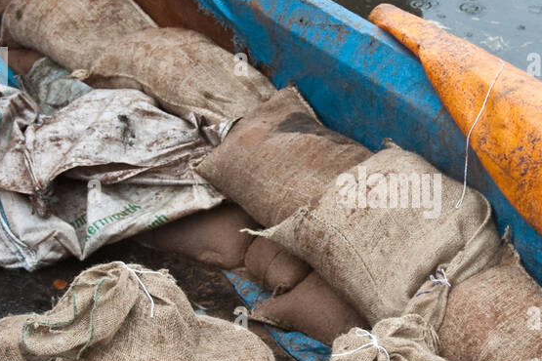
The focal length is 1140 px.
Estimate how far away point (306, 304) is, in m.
3.225
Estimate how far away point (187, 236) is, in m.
3.615
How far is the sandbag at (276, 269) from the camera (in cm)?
335.9
